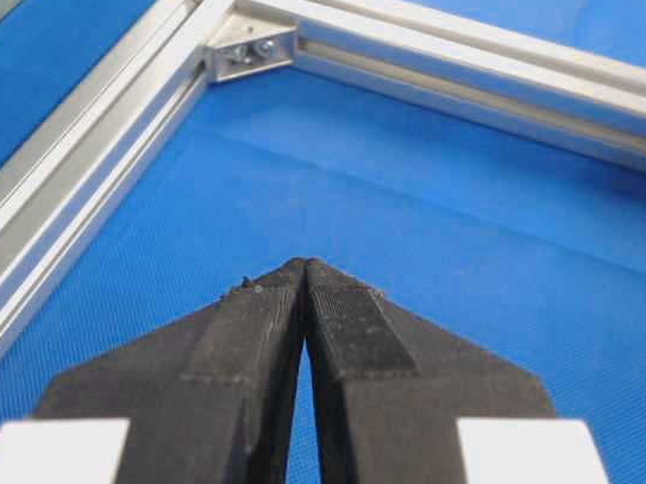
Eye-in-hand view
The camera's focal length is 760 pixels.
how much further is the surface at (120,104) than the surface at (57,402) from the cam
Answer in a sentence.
Relative to the surface at (57,402), the surface at (120,104) is further back by 204 mm.
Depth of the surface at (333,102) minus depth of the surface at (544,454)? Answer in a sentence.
From the camera, the surface at (333,102) is more distant than the surface at (544,454) by 252 mm.
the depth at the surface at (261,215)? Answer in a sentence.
Relative to the camera, the surface at (261,215) sits at a depth of 278 mm.
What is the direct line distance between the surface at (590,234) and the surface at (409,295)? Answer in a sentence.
Measured in 3D, the distance from the surface at (590,234) to the surface at (409,295) is 75 mm.
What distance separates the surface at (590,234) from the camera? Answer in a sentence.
The surface at (590,234) is at a depth of 283 mm.
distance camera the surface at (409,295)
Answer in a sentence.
The camera sees the surface at (409,295) at a depth of 261 mm.
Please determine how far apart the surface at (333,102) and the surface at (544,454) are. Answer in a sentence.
As the crow flies, the surface at (333,102) to the surface at (544,454) is 264 mm.
